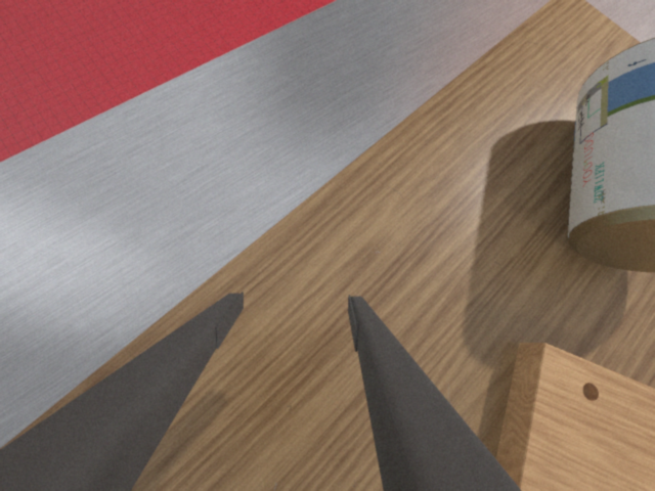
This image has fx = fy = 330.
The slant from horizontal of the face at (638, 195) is 59°.
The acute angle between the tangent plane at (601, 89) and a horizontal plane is 84°.
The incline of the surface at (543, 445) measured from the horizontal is 0°.
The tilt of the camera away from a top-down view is 18°.
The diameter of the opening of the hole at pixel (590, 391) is 0.8 cm.
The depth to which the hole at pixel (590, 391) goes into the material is 0.5 cm.
